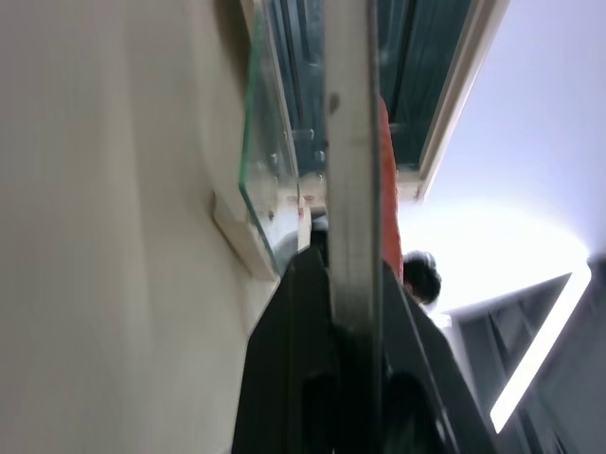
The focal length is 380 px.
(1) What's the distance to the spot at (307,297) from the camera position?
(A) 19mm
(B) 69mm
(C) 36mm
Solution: (B) 69mm
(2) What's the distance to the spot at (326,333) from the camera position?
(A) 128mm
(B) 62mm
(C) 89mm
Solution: (B) 62mm
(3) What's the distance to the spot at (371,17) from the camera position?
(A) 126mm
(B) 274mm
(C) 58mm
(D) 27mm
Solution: (C) 58mm
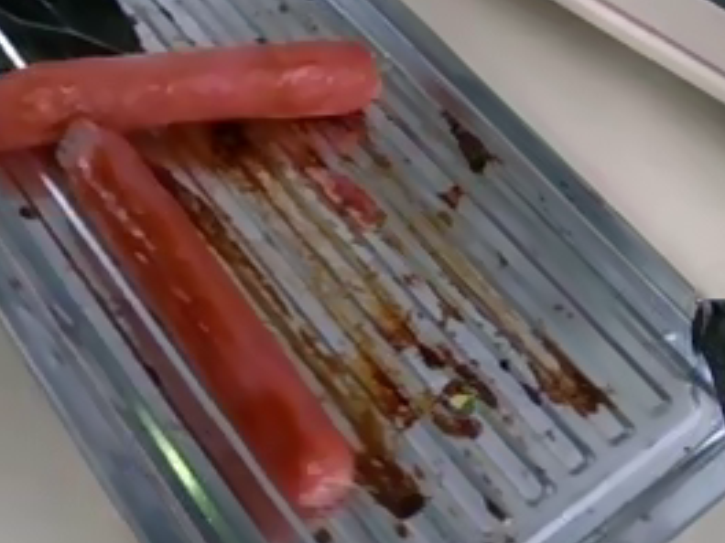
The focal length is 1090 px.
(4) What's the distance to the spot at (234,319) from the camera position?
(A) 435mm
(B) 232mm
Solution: (B) 232mm
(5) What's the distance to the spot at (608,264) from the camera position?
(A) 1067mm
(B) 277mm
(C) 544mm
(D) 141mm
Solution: (B) 277mm
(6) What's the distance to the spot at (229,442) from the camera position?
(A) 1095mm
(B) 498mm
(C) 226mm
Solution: (C) 226mm
